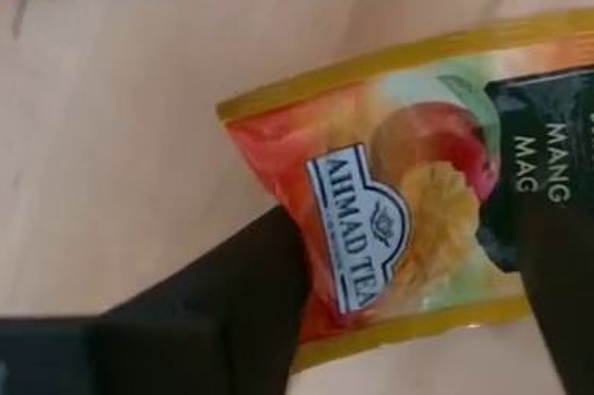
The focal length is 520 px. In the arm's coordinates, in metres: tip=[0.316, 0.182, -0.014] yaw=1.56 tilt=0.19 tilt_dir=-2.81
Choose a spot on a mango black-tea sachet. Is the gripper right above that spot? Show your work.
Mango black-tea sachet: at (429, 173)
Going straight down, the gripper lands at: (416, 219)
Error right in the image ≈ 0.002 m
Error up in the image ≈ 0.014 m
Image right, in the arm's axes = (cos(yaw), sin(yaw)) = (cos(1.56), sin(1.56)) = (0.011, 1.000)
Image up, in the arm's axes = (-sin(yaw), cos(yaw)) = (-1.000, 0.011)
Move = error right · image right + error up · image up = 0.002 · (0.011, 1.000) + 0.014 · (-1.000, 0.011) = (-0.014, 0.002) m
Goal = tip + move = (0.316, 0.182) + (-0.014, 0.002) = (0.302, 0.184) m
Distance to move = √((-0.014)² + 0.002²) = 0.014 m
Lined up (within 0.02 m)? 0.014 < 0.02, so yes
